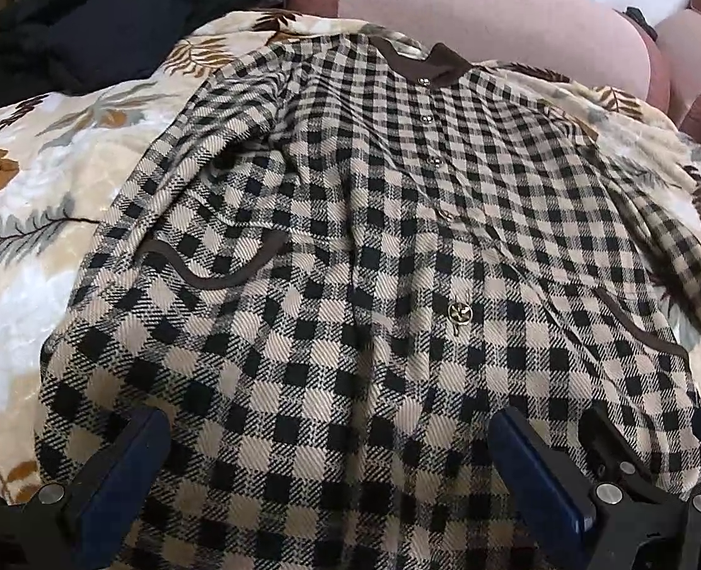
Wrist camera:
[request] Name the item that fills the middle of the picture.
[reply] It is a checked, button-front garment with long sleeves.
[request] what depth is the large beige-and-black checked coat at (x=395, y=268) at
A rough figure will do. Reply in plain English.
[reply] The large beige-and-black checked coat at (x=395, y=268) appears at a camera distance of 225 millimeters.
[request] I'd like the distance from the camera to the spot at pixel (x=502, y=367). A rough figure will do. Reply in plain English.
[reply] In this image, the depth of the spot at pixel (x=502, y=367) is roughly 194 millimeters.
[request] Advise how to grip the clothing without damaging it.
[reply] Pinch the fabric gently, avoiding the buttons.
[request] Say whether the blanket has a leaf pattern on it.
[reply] Yes, the blanket is printed with leaves.
